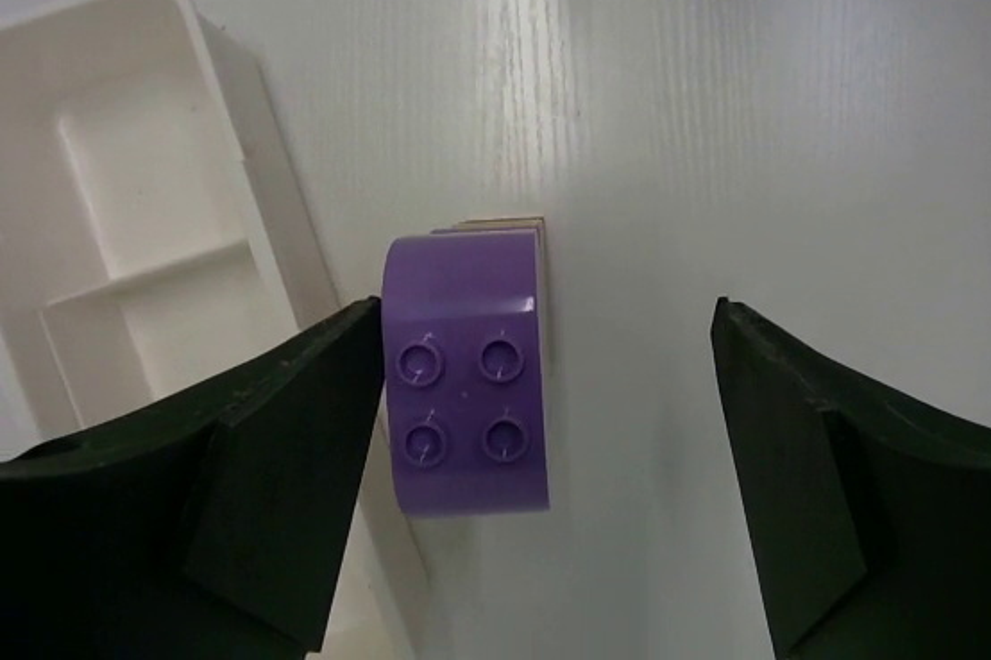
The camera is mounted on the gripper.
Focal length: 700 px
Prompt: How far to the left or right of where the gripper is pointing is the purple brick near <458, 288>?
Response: In the left-right direction, the purple brick near <458, 288> is displaced from the claw by 1.7 cm left.

